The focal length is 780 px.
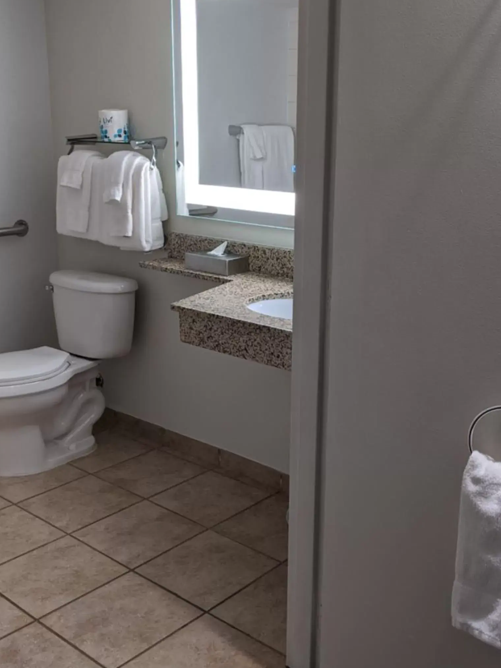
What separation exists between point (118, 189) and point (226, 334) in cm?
101

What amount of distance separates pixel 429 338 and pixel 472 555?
1.38 feet

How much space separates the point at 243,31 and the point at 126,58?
590mm

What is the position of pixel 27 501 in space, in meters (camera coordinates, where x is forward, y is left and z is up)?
(2.97, 0.83, -0.62)

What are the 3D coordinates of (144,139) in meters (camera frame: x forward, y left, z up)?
(3.07, 0.41, 0.76)

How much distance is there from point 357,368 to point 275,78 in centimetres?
135

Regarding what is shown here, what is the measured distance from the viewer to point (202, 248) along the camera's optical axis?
3.00 metres

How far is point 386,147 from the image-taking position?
153 cm

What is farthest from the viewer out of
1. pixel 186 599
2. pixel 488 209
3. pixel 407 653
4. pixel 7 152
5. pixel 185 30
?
pixel 7 152

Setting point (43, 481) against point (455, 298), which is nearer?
point (455, 298)

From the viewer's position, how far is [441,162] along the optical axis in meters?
1.45

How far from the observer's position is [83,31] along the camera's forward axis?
3245mm

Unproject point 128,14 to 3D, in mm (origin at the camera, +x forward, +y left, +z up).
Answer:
(3023, 468, 1232)

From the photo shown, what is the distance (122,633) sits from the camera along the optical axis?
2212 mm

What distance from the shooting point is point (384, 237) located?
5.17 ft

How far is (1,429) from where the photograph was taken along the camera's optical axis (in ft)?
10.3

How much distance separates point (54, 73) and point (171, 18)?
81cm

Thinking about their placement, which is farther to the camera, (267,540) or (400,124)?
(267,540)

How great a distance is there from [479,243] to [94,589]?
5.37ft

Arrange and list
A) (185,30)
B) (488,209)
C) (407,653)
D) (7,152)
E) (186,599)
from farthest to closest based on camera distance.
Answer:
(7,152), (185,30), (186,599), (407,653), (488,209)

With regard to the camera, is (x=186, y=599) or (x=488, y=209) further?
(x=186, y=599)

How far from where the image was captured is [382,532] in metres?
1.70

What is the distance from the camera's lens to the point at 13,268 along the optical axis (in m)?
3.52
